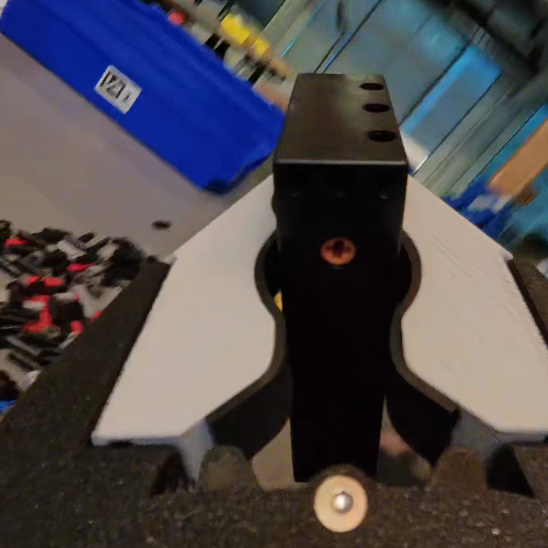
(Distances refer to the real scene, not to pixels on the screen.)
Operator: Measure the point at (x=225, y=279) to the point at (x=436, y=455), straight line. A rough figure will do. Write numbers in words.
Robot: five centimetres
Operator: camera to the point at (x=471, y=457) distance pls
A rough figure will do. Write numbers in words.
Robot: six centimetres
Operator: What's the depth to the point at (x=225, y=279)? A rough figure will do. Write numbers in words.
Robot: nine centimetres
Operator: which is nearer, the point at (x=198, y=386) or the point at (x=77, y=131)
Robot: the point at (x=198, y=386)
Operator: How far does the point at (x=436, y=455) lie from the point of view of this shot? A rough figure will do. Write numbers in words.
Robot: seven centimetres
